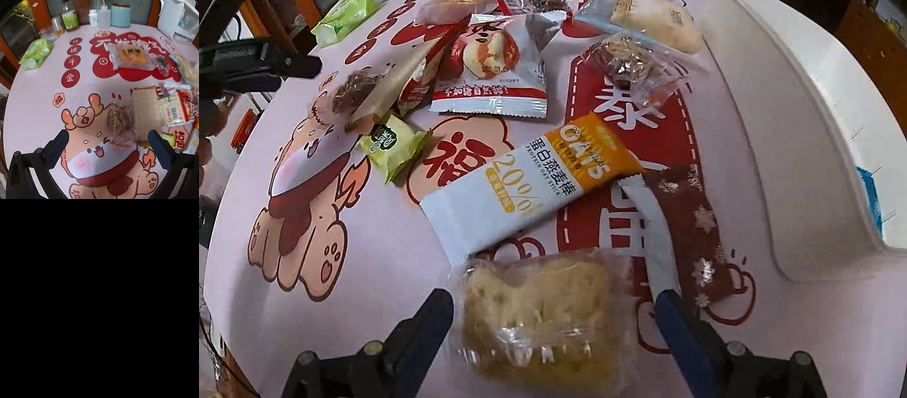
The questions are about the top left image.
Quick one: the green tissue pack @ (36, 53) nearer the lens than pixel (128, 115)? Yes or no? No.
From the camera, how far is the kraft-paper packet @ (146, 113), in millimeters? Around 170 mm.
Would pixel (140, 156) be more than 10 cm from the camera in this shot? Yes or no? Yes.
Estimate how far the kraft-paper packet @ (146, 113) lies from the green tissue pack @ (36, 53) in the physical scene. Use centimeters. Around 41.3 cm.
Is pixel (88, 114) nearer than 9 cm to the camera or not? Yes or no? No.
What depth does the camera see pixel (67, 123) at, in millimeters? Around 198 mm.
